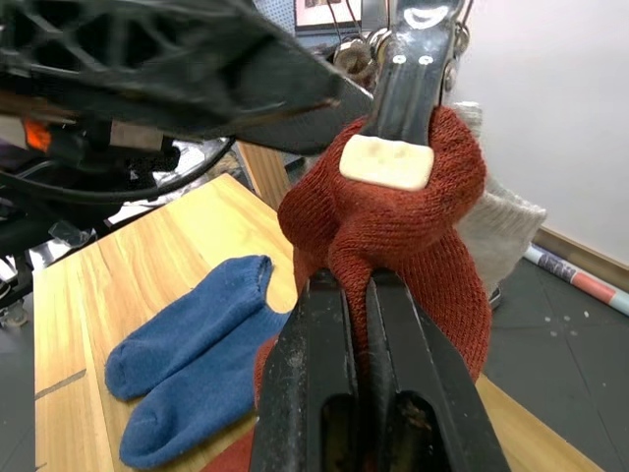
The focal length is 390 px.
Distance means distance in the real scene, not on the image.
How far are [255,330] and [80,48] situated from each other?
275mm

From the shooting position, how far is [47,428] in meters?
0.305

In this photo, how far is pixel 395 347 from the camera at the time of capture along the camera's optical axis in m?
0.064

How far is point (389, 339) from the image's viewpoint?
0.066 metres

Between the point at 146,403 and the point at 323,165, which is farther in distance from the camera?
the point at 146,403

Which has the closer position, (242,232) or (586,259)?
(242,232)

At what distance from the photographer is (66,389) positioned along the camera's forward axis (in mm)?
333

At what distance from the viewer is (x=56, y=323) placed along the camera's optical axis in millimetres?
403

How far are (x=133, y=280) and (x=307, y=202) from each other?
0.397m

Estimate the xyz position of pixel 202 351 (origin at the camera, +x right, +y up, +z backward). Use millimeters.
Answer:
(-94, -98, -324)

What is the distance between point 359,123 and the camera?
0.098 m

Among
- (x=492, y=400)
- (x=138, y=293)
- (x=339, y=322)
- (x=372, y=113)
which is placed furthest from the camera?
(x=138, y=293)

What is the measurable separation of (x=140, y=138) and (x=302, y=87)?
0.200 feet

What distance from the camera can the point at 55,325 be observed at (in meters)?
0.399

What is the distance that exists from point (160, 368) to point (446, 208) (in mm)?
303

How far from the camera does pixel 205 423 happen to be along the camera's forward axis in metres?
0.271

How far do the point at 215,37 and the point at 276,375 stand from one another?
2.54 inches

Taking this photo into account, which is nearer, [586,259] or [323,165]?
[323,165]

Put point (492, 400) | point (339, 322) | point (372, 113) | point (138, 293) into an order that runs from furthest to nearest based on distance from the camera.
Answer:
1. point (138, 293)
2. point (492, 400)
3. point (372, 113)
4. point (339, 322)

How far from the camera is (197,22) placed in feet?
0.243

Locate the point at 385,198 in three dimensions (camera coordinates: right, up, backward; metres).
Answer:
(0.016, 0.008, -0.087)

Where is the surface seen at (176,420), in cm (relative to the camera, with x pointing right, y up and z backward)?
(-9.9, -13.2, -27.4)
